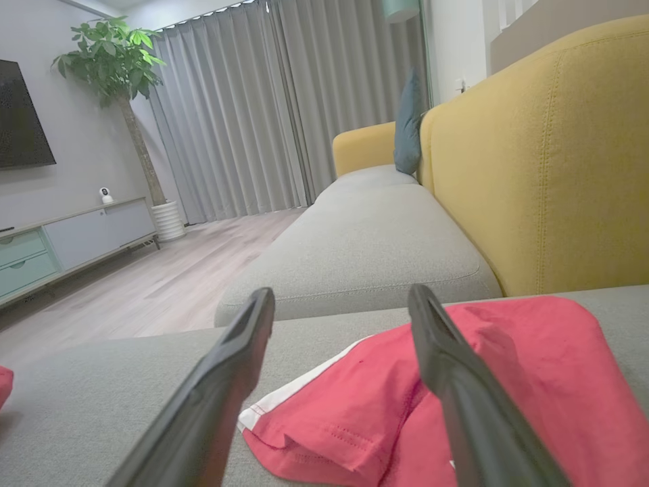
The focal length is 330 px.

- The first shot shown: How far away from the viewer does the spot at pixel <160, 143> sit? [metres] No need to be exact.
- 3.9 metres
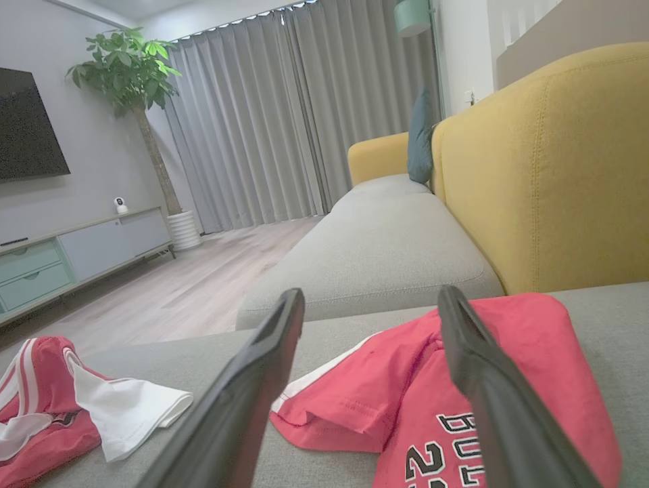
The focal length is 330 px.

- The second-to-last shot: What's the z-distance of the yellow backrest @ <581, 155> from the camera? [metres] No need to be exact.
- 0.4 metres
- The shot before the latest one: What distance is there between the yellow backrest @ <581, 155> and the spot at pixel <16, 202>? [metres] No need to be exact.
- 3.1 metres
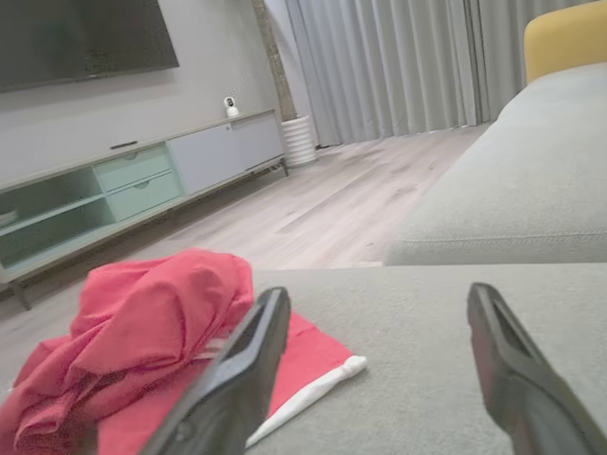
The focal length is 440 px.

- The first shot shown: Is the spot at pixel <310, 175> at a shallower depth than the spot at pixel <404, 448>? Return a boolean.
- False
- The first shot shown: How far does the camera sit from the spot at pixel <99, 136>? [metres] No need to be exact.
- 3.1 metres
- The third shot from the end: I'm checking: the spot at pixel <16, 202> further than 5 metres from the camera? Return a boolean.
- False
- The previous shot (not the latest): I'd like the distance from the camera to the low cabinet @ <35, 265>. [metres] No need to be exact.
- 2.1 metres
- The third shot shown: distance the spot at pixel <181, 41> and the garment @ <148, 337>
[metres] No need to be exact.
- 3.2 metres
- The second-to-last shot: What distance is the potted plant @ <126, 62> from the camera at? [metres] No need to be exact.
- 3.0 metres
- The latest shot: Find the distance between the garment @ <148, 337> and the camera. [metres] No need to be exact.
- 0.3 metres
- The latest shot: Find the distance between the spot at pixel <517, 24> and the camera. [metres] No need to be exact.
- 3.2 metres
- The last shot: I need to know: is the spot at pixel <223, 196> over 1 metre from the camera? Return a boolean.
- True
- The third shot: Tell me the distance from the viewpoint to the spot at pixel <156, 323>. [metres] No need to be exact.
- 0.3 metres
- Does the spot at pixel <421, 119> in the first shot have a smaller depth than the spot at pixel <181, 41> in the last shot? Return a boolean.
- True
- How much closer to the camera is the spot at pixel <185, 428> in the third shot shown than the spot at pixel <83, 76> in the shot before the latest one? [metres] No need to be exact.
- 2.9 metres
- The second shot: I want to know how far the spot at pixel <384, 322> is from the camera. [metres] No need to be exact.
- 0.4 metres
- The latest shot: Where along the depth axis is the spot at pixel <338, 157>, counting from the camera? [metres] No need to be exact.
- 3.6 metres
